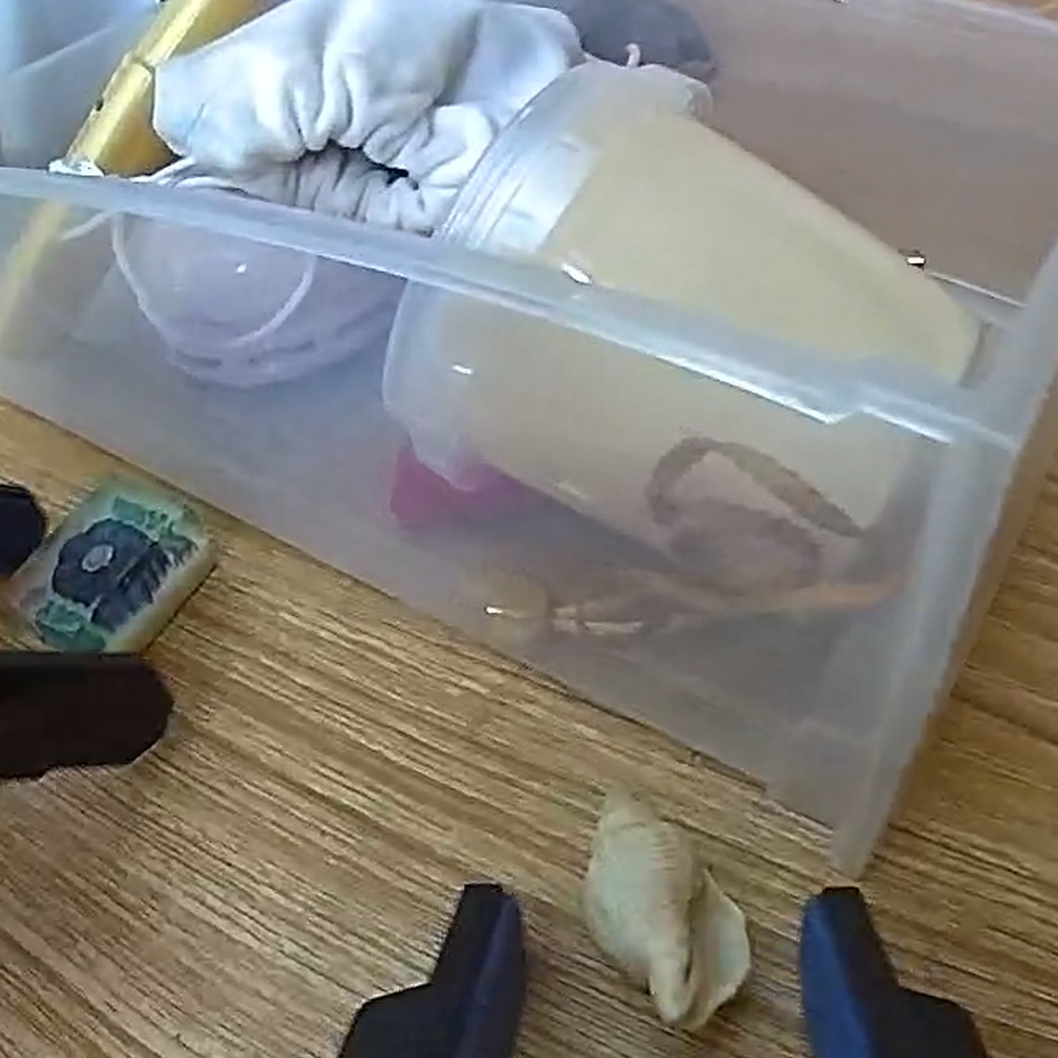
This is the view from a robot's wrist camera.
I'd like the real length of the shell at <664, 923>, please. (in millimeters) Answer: 27 millimeters.
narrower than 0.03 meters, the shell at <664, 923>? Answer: Yes.
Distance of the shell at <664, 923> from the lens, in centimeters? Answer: 11.6 centimeters.
